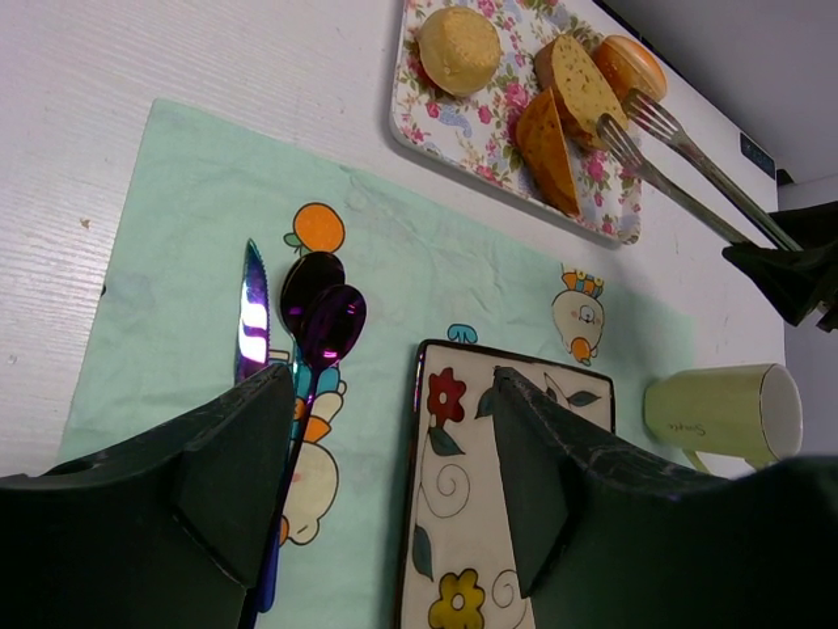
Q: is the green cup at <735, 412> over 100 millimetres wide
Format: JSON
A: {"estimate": false}
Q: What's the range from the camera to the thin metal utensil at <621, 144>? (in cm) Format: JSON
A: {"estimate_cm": 45.8}
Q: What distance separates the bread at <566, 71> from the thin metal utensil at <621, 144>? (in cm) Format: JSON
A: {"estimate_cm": 8.2}
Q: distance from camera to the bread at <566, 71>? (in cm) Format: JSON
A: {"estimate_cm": 45.7}
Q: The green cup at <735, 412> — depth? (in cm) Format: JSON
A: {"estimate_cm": 42.4}
